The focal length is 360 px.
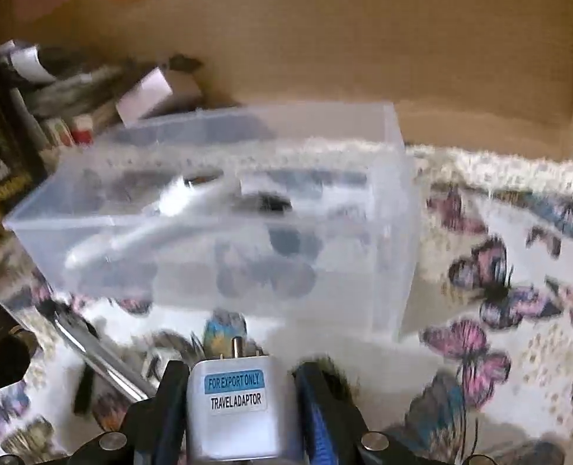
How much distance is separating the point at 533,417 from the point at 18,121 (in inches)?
19.90

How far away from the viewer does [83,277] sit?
0.718 feet

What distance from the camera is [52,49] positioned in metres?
0.32

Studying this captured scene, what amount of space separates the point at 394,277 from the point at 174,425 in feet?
0.38

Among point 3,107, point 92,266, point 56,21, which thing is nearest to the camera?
point 92,266

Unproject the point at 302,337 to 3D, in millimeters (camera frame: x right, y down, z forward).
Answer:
(10, 57, 194)

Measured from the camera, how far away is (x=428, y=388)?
161 mm

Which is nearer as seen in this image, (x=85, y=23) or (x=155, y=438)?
(x=155, y=438)

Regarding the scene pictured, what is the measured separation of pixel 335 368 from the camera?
0.18m

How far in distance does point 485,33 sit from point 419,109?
0.12 meters

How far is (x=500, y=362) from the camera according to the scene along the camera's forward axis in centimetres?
16.5

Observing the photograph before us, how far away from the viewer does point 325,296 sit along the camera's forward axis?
0.18 meters

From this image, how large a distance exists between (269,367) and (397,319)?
0.355ft

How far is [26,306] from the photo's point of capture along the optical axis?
9.14 inches

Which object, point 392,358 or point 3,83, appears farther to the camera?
point 3,83

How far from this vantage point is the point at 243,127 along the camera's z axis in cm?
31.0

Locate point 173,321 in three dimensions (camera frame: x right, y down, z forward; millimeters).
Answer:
(-69, 54, 211)

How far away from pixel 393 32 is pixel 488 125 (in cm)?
14.3

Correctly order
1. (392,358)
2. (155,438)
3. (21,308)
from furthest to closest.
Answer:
(21,308), (392,358), (155,438)

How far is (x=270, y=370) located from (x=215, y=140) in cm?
27.9

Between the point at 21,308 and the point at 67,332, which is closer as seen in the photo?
the point at 67,332

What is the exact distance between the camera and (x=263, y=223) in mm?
158

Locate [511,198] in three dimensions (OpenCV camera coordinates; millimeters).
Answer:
(200, -37, 278)
